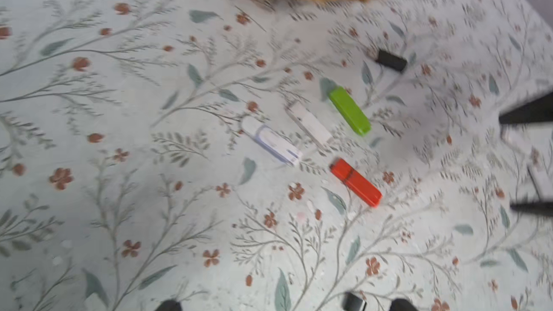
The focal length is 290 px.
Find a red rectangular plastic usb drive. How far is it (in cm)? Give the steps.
Location: (355, 182)
Endpoints: (333, 162), (379, 202)
Apparent size = √((379 − 333)² + (202 − 162)²) = 61 px
Real size ≈ 5.9 cm
Distance = focal length × real size ÷ apparent size = 290 × 5.9 ÷ 61 = 28.0 cm
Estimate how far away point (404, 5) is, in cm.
42.4
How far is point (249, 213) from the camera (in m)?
0.252
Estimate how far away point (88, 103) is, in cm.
25.4
